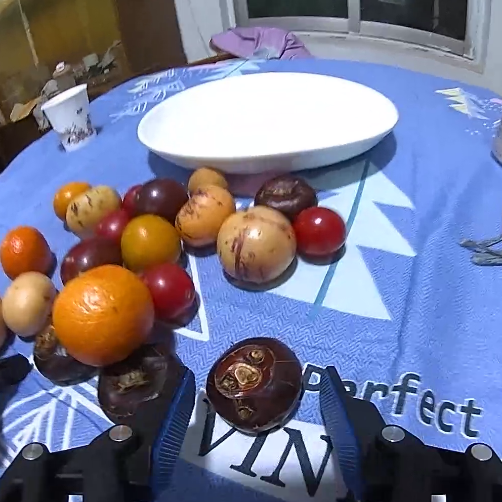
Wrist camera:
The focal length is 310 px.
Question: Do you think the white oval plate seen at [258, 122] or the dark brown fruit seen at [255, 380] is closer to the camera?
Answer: the dark brown fruit

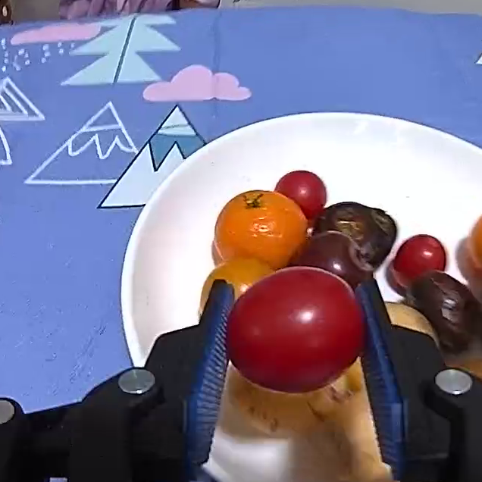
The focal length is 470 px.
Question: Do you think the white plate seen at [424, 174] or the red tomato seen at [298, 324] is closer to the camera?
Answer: the red tomato

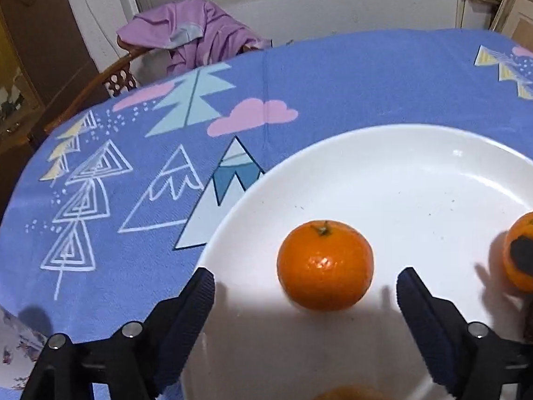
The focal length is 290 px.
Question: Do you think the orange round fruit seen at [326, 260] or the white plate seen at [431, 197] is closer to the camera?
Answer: the orange round fruit

